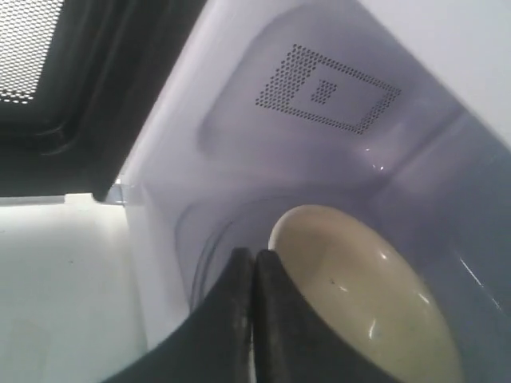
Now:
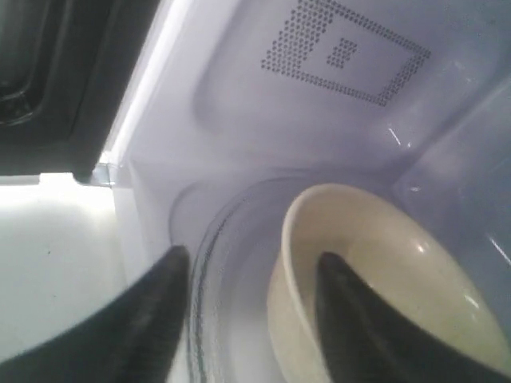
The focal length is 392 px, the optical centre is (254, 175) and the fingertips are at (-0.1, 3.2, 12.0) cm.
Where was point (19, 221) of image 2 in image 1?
[47, 235]
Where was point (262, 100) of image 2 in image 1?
[256, 131]
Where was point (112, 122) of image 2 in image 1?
[129, 151]
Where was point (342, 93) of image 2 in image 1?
[325, 124]
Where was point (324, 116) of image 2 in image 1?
[309, 142]
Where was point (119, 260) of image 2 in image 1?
[130, 267]
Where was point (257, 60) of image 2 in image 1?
[252, 99]
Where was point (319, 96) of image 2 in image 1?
[305, 127]
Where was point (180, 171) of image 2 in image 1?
[183, 191]
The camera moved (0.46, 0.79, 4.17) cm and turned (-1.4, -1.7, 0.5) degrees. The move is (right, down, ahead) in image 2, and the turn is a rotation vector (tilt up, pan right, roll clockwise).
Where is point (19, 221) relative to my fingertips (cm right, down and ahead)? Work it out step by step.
Same point in image 1: (47, 235)
Lens distortion: small
Without the rotation = (47, 235) rotated by (1.4, 1.7, -0.5) degrees = (63, 226)
Shift in x = 63 - 19 = 44 px
Pixels from centre = 63 - 254 = -191 px
Depth = (focal length × move right - pixels from centre × move ahead) / shift = (392 × 0.46 - (-191) × 4.17) / 44 = (180.32 - (-796.47)) / 44 = 976.79 / 44 = 22.2 cm
Right of the camera ≈ -13.1 cm
Down from the camera ≈ 2.6 cm
Offset = (right, down, depth) - fingertips = (-13.1, 2.6, 22.2) - (-0.1, 3.2, 12.0) = (-13.0, -0.6, 10.2) cm
Would closing now pinch that exact spot? no
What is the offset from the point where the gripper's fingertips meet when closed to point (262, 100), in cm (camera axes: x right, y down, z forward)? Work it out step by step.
Same point in image 1: (256, 131)
Lens distortion: small
Without the rotation = (256, 131) rotated by (1.4, 1.7, -0.5) degrees = (267, 121)
Shift in y = 121 - 100 = 21 px
Pixels from centre = 121 - 175 = -54 px
Depth = (focal length × move down - pixels from centre × move ahead) / shift = (392 × 0.79 - (-54) × 4.17) / 21 = (309.68 - (-225.18)) / 21 = 534.86 / 21 = 25.5 cm
Right of the camera = (x - centre x) × depth / focal length = (262 - 254) × 25.5 / 392 = 0.5 cm
Down from the camera = (y - centre y) × depth / focal length = (100 - 175) × 25.5 / 392 = -4.9 cm
Offset = (right, down, depth) - fingertips = (0.5, -4.9, 25.5) - (-0.1, 3.2, 12.0) = (0.6, -8.1, 13.5) cm
Would closing now pinch that exact spot? no
